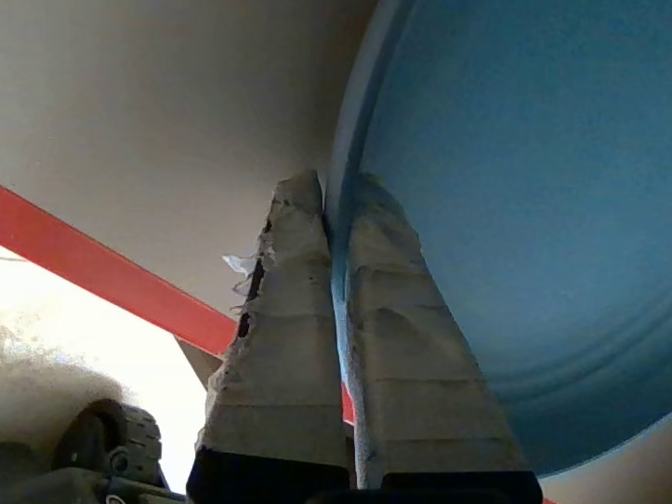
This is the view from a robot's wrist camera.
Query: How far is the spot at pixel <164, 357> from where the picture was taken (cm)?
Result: 73.8 cm.
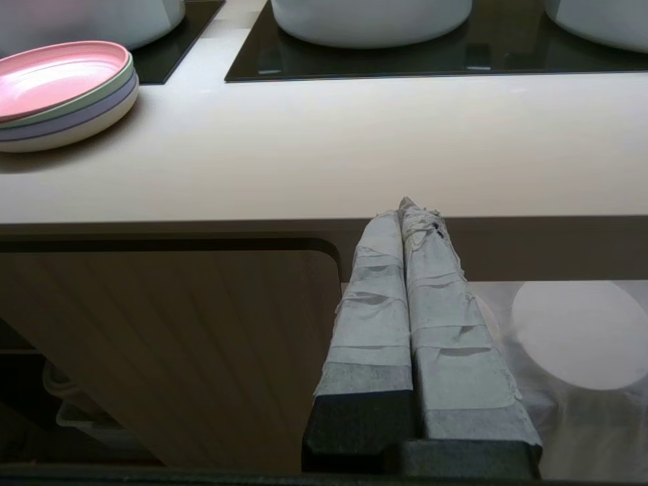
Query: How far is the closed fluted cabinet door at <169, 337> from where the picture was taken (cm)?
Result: 52.9 cm.
